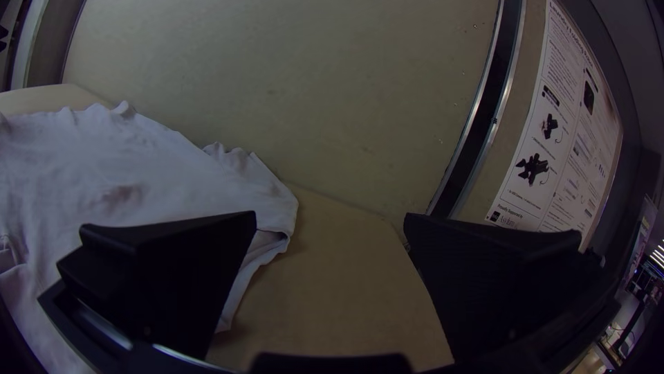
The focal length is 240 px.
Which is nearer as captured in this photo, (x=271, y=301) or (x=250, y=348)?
(x=250, y=348)

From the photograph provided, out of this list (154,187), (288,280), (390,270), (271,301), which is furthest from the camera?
(390,270)

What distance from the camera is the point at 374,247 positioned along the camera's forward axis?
0.414 meters

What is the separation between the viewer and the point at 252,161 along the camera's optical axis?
0.511 metres

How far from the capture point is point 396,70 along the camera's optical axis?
0.528 metres

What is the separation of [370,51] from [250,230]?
51.9 cm

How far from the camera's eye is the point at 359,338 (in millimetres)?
199

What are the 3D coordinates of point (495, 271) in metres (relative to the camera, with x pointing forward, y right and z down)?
(0.051, 0.048, 0.033)

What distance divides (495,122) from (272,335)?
687 mm

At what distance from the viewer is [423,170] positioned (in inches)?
23.01

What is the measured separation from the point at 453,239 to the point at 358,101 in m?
0.495

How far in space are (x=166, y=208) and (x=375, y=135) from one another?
46.0 cm

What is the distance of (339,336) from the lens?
196 millimetres

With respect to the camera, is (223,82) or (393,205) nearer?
(223,82)

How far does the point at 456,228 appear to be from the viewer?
0.237 feet

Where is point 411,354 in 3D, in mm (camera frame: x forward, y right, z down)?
(187, 90, 221)

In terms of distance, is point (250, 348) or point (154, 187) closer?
point (250, 348)

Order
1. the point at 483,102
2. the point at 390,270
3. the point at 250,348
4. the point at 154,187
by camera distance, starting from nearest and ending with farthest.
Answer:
the point at 250,348, the point at 154,187, the point at 390,270, the point at 483,102

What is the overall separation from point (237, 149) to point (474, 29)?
706 millimetres

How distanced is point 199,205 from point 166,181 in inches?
3.13

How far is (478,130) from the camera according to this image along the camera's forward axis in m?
0.561

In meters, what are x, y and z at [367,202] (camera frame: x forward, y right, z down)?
(0.594, 0.093, 0.113)

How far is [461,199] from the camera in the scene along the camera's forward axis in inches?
23.38
